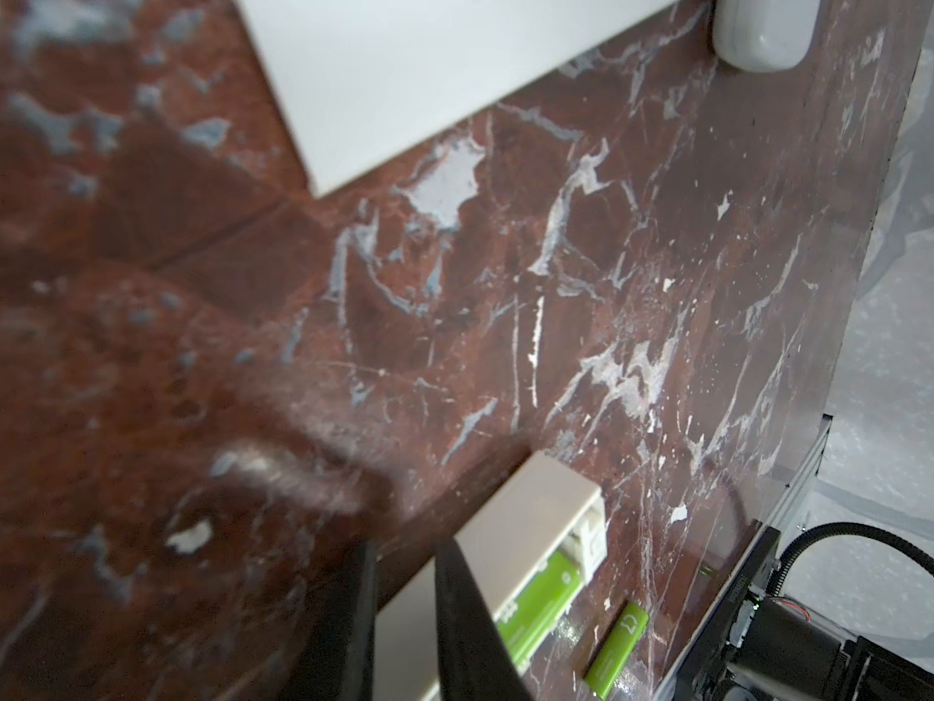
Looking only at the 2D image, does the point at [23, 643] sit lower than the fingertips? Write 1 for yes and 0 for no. 1
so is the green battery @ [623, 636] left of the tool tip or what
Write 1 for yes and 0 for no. 0
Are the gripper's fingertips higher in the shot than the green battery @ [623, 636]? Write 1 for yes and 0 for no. 1
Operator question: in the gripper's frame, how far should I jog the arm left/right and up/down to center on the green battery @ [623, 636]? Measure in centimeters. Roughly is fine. right 11, then down 13
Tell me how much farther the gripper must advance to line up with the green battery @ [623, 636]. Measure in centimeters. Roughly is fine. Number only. 6
